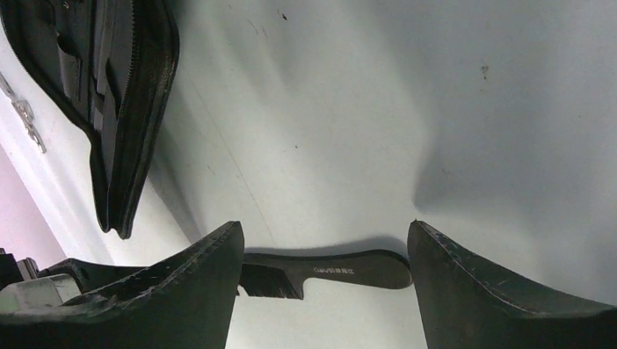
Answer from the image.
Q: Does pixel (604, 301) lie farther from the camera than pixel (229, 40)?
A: no
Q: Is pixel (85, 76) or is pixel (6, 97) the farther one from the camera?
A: pixel (6, 97)
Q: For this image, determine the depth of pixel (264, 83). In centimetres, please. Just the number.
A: 18.5
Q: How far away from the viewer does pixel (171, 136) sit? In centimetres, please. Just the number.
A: 26.8
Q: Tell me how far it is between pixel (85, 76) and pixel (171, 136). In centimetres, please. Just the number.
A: 10.2
